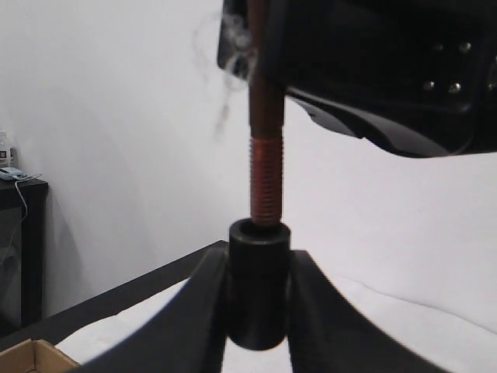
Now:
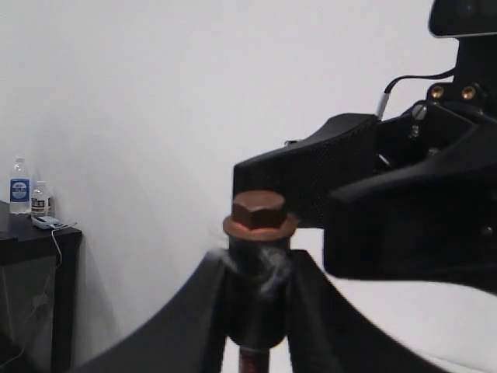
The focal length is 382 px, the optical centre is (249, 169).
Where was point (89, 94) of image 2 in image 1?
[49, 36]
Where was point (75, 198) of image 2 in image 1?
[39, 149]
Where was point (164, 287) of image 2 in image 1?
[135, 238]
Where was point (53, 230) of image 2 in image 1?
[16, 181]
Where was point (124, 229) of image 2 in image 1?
[92, 181]
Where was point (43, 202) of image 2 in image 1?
[4, 152]
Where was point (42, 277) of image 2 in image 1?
[8, 229]
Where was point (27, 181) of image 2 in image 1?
out of view
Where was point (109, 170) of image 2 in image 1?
[74, 119]
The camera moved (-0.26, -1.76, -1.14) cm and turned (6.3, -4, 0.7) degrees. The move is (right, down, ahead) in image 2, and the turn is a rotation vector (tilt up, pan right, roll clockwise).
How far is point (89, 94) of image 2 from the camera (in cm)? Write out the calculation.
Same point in image 1: (49, 36)
Lens distortion: small
With the camera's turn undone = (49, 36) rotated by (-6.3, 4, -0.7) degrees = (86, 87)
Shift in y = 87 - 94 = -7 px, too small to triangulate
Depth by eye ~ 130.0 cm
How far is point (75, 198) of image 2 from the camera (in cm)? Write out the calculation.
Same point in image 1: (39, 149)
Lens distortion: small
With the camera's turn undone = (39, 149) rotated by (-6.3, 4, -0.7) degrees = (72, 193)
Shift in y = 193 - 198 = -5 px, too small to triangulate
Depth by eye ~ 140.6 cm
